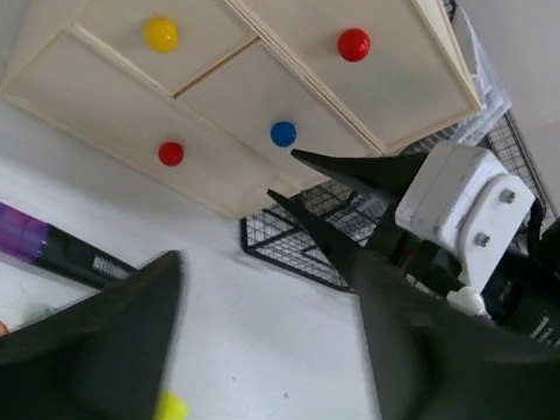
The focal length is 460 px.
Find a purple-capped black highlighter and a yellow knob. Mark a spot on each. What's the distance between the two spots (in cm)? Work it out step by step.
Purple-capped black highlighter: at (7, 231), depth ≈ 25.0 cm
Yellow knob: at (162, 35), depth ≈ 25.0 cm
Offset across the image ≈ 13.8 cm
Depth offset = 25.0 - 25.0 = 0.0 cm
Total distance = sqrt(offset across the image^2 + depth offset^2) = sqrt(13.8^2 + 0.0^2) = 13.8 cm
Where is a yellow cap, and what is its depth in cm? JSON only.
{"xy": [172, 412], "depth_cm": 29.3}
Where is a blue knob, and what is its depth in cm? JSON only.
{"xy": [284, 134], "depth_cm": 32.7}
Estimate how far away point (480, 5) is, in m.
0.66
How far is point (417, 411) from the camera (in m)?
0.09
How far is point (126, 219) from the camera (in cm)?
33.9
